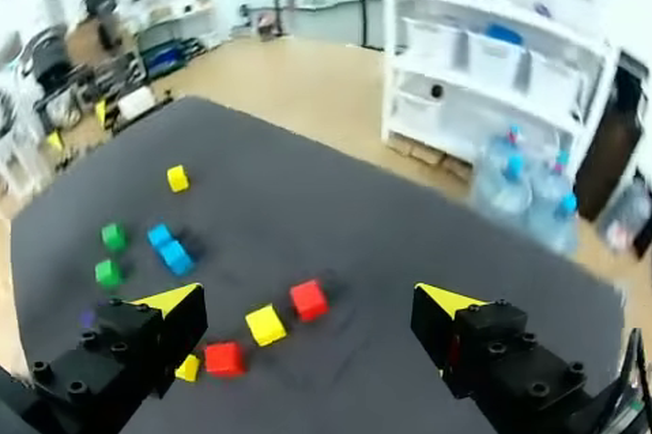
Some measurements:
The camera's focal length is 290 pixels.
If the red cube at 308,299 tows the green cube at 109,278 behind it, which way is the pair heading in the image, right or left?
right
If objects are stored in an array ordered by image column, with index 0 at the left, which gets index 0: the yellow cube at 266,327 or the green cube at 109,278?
the green cube
